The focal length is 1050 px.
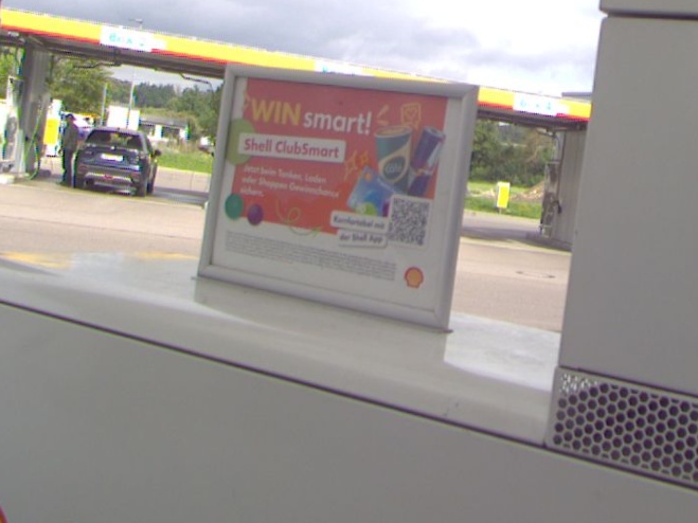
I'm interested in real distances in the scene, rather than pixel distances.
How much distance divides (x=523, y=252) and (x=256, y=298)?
12.9 meters

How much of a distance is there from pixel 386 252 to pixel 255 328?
37.6 feet

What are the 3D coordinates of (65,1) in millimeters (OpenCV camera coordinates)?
(-543, -488, 2069)

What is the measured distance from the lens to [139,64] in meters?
29.8

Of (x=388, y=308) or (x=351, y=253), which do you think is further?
(x=351, y=253)

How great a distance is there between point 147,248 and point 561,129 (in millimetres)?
16852

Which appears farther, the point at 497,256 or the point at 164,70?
the point at 164,70

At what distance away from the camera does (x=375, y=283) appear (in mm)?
15574

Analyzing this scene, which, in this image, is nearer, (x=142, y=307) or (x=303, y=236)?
(x=142, y=307)

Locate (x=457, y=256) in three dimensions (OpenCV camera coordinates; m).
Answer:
(2.35, -0.11, 22.25)

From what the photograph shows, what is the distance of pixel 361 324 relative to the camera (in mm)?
11522

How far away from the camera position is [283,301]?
1270 cm

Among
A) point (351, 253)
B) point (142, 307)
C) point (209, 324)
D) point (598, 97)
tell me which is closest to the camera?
point (209, 324)

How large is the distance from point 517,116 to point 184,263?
50.3 ft

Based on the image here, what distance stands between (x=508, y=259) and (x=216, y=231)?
6502 millimetres

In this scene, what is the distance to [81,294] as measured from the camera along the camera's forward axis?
11.1 m

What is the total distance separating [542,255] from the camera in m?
24.4

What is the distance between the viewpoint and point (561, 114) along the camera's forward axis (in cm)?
2531

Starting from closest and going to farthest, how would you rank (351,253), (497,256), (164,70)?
(351,253) < (497,256) < (164,70)

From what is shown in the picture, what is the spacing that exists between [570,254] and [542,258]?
7.56 feet

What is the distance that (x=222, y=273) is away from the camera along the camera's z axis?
14511mm

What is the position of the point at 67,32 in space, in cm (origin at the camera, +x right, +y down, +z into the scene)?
(-621, -495, 2390)

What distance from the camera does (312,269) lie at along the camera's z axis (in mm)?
16189
